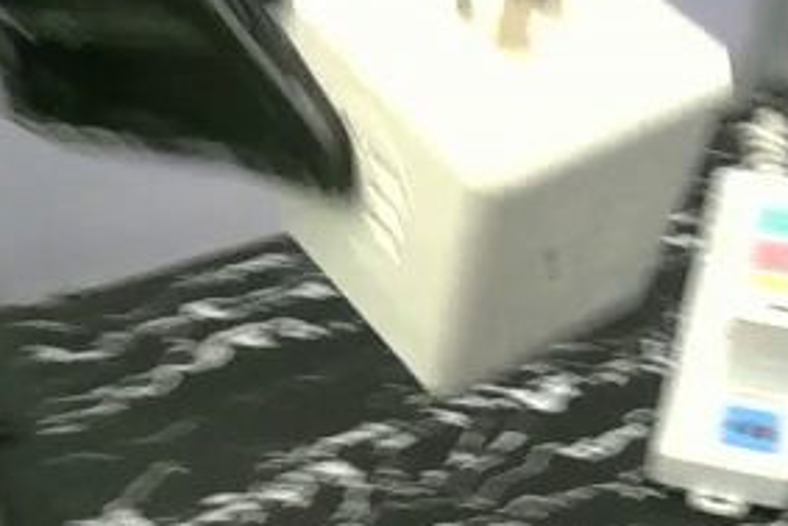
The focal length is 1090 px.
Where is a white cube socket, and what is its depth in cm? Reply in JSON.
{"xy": [530, 101], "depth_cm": 17.9}
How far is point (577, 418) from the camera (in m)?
0.67
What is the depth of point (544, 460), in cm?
64.1
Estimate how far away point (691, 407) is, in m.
0.63
